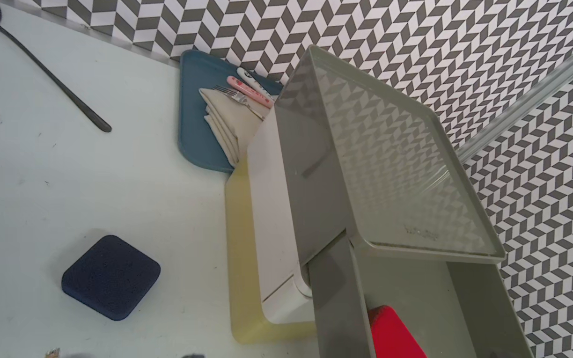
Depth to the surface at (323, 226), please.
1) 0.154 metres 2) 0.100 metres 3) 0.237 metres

3) 0.237 metres

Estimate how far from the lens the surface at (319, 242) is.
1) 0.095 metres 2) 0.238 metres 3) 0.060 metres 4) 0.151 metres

2) 0.238 metres

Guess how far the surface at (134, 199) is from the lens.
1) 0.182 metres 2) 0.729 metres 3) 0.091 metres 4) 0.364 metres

4) 0.364 metres

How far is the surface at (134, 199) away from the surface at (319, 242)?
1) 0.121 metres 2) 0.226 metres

2) 0.226 metres

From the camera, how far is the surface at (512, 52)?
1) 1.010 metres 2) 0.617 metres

2) 0.617 metres

